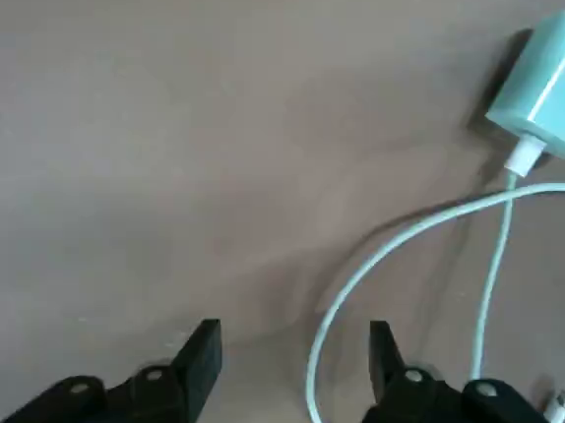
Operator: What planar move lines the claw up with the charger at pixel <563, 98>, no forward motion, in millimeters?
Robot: 100 millimeters to the right and 94 millimeters up should do it.
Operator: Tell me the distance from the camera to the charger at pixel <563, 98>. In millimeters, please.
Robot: I'd say 141 millimeters.
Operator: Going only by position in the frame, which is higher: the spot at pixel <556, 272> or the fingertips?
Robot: In the frame, the spot at pixel <556, 272> appears higher than the fingertips.
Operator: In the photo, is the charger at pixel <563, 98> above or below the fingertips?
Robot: The charger at pixel <563, 98> appears above the fingertips in the photo.
